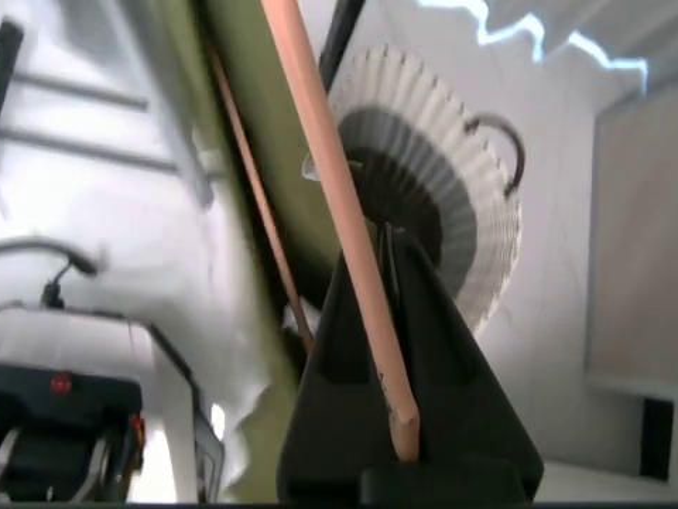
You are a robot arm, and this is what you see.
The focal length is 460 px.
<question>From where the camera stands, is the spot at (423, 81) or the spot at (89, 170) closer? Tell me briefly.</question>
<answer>The closer one is the spot at (423, 81).</answer>
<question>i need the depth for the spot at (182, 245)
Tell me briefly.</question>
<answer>112.1 cm, roughly.</answer>
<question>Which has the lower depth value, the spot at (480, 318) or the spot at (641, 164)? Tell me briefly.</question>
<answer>Closer: the spot at (480, 318)</answer>
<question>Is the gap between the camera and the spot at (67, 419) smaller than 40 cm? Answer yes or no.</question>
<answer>no</answer>
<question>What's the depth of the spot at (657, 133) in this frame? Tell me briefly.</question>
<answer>About 121.3 cm from the camera.</answer>
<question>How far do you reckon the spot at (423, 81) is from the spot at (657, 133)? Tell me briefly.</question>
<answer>81.0 cm</answer>
